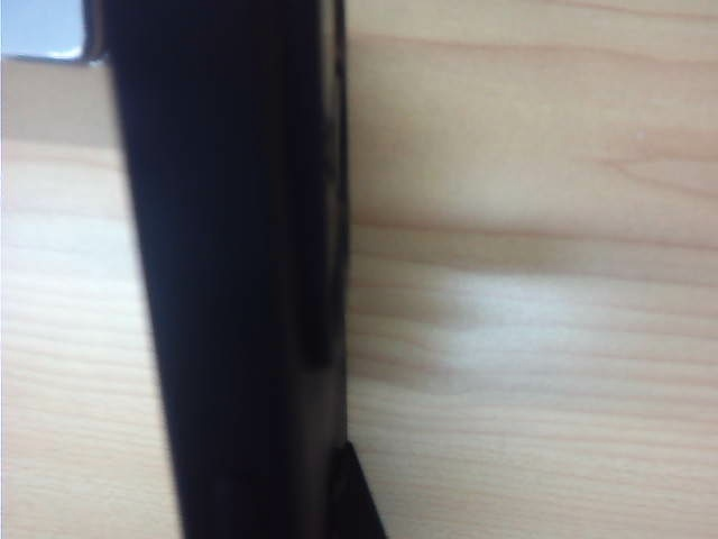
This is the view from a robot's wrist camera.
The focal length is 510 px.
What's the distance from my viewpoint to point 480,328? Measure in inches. Roughly 4.9 inches.
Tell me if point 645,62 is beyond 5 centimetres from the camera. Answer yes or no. Yes.
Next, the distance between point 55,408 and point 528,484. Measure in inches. Roughly 5.1 inches.
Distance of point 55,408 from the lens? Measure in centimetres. Roughly 13.7 centimetres.
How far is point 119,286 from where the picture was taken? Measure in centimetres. Roughly 12.5 centimetres.
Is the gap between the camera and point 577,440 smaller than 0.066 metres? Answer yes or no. No.
